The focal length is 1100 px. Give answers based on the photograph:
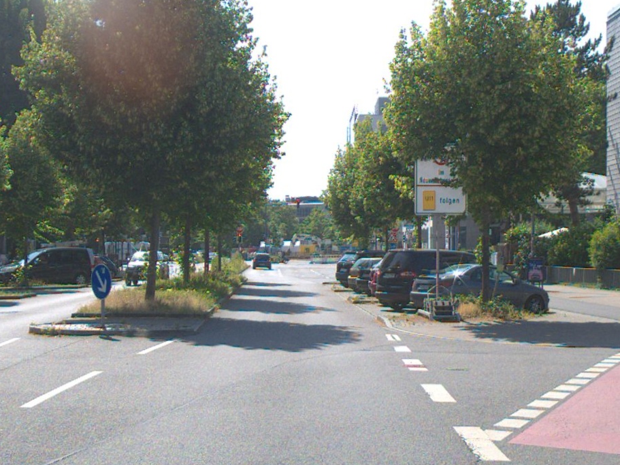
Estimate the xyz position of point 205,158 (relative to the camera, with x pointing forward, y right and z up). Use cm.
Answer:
(2461, -233, 157)

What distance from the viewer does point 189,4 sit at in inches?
1015

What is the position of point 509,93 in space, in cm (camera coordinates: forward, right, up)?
(2485, 450, 299)

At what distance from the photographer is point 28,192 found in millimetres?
46341

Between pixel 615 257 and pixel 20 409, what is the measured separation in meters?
36.7

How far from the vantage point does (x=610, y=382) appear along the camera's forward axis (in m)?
13.0

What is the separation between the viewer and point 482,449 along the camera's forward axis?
28.7 ft

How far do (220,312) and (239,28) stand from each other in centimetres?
667

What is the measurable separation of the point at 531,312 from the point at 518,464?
1936 cm

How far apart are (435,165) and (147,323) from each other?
7.78m

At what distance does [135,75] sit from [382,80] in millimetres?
5648

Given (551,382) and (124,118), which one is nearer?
(551,382)

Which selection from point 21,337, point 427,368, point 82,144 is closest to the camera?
point 427,368

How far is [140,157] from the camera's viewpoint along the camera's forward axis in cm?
2441

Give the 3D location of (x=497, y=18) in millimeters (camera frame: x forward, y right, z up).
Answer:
(25801, 4388, 4762)

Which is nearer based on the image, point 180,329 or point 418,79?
point 180,329

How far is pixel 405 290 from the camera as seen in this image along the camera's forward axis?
30420 mm

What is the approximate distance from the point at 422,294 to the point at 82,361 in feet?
49.8

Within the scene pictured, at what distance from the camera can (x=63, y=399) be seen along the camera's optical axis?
36.1 ft

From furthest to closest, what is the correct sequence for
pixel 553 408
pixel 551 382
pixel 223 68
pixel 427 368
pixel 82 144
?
pixel 223 68
pixel 82 144
pixel 427 368
pixel 551 382
pixel 553 408

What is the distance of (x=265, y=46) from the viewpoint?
26.8 meters

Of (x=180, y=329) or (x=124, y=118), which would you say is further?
(x=124, y=118)

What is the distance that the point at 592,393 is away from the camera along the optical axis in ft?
39.4
